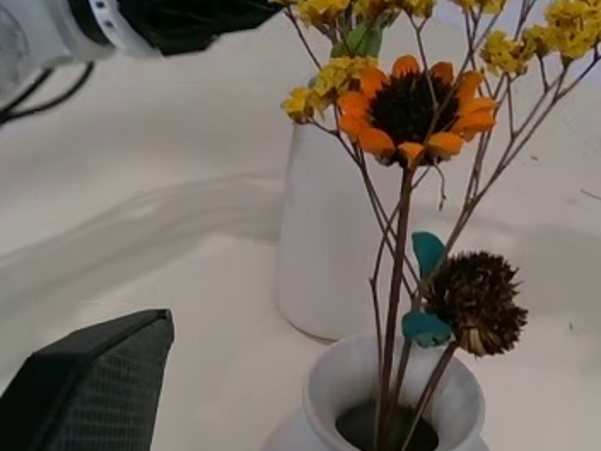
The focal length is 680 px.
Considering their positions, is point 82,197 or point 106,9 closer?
point 106,9

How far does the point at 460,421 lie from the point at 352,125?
8.2 cm

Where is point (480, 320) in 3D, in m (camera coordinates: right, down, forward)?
(0.047, 0.025, 0.173)

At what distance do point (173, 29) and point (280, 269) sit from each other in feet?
0.47

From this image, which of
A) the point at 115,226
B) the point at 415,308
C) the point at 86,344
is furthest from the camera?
the point at 115,226

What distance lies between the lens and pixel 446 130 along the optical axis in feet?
0.54

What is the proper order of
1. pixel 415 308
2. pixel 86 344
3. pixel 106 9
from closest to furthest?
pixel 86 344 < pixel 415 308 < pixel 106 9

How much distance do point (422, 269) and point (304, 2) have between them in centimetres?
7.7

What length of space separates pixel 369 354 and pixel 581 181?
42.8 cm

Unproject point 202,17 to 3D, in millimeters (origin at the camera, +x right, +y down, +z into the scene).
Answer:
(-44, -93, 316)

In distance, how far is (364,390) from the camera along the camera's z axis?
0.634ft

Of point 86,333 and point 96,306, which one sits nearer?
point 86,333

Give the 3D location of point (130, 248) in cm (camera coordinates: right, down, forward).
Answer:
(-11.1, 1.6, 45.2)

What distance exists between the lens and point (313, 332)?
0.38 metres

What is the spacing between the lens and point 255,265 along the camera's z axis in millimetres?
441

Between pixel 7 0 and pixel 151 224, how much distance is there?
18.0cm

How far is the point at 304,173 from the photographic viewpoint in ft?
1.15

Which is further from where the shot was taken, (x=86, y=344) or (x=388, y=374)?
(x=388, y=374)

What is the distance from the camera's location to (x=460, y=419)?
17.5cm

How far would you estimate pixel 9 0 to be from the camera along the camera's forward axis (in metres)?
0.33

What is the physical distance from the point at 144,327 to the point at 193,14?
0.816 feet

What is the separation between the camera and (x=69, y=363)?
0.246 feet

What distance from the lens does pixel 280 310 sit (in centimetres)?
40.0
